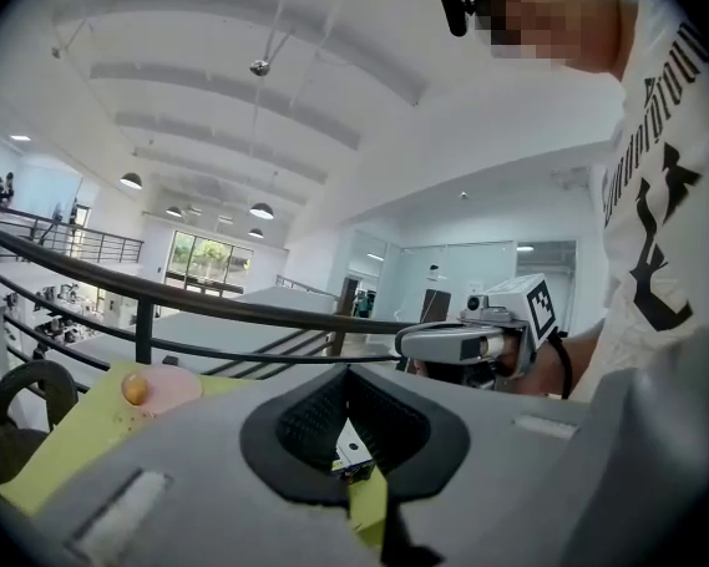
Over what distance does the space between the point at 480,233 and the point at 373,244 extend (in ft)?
7.37

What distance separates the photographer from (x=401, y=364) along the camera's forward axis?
1230 mm

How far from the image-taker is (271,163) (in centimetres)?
354.6

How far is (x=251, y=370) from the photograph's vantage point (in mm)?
1833

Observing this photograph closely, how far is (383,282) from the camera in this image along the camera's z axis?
14.352 feet

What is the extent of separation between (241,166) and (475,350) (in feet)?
18.41

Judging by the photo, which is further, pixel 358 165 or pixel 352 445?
pixel 358 165

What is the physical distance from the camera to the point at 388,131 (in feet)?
7.36

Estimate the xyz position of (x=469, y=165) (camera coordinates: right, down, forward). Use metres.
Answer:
(0.891, -0.891, 1.162)

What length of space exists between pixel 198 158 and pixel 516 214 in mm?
7023

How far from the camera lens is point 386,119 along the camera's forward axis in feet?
7.48

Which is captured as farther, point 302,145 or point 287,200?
point 287,200

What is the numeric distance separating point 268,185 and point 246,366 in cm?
491.6

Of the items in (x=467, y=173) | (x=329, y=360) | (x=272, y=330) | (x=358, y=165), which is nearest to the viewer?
(x=329, y=360)

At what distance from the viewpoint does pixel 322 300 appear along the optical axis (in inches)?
97.65

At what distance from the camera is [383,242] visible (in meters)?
4.36

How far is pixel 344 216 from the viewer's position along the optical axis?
2.88 meters

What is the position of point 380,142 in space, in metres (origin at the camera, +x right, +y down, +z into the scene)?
(0.411, -2.087, 2.359)

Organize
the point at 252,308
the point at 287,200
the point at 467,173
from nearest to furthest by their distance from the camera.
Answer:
the point at 252,308
the point at 467,173
the point at 287,200

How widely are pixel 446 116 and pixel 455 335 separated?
2.23 m

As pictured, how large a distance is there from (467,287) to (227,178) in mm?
6235

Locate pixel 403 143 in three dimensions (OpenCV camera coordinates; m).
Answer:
(0.606, -1.676, 1.900)

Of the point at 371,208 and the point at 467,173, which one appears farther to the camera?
the point at 371,208
